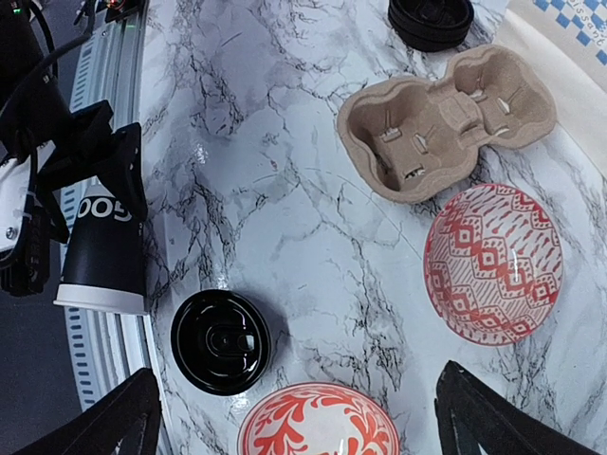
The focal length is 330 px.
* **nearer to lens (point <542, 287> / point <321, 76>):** point <542, 287>
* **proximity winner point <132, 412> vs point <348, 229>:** point <132, 412>
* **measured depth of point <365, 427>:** 217 mm
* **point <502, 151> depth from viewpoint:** 268 mm
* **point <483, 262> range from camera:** 244 mm
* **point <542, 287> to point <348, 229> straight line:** 170 mm
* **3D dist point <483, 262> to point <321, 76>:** 234 mm
